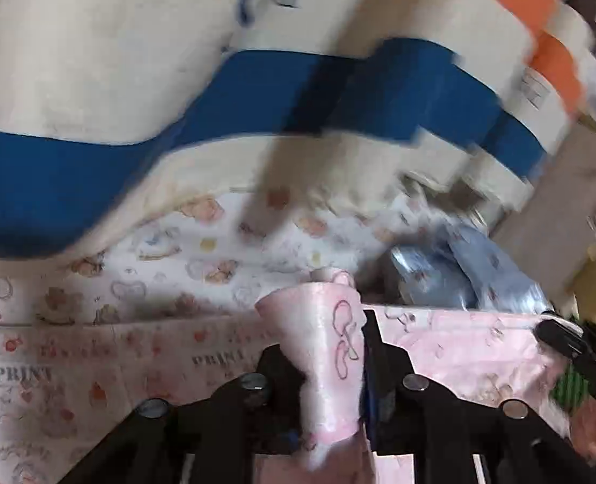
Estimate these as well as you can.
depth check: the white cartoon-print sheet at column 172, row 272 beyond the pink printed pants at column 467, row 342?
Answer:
Yes.
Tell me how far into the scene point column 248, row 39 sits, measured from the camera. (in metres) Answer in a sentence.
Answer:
The distance from the camera to point column 248, row 39 is 0.183 metres.
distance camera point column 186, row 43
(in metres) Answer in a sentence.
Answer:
The z-distance from the camera to point column 186, row 43 is 0.100 metres.
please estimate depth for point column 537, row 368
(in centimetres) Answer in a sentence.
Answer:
Point column 537, row 368 is at a depth of 21.2 centimetres.
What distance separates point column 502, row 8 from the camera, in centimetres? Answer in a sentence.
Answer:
The estimated depth of point column 502, row 8 from the camera is 18.4 centimetres.
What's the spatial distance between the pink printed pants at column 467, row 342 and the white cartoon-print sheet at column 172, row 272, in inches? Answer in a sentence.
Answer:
Going straight from the pink printed pants at column 467, row 342 to the white cartoon-print sheet at column 172, row 272 covers 10.0 inches.
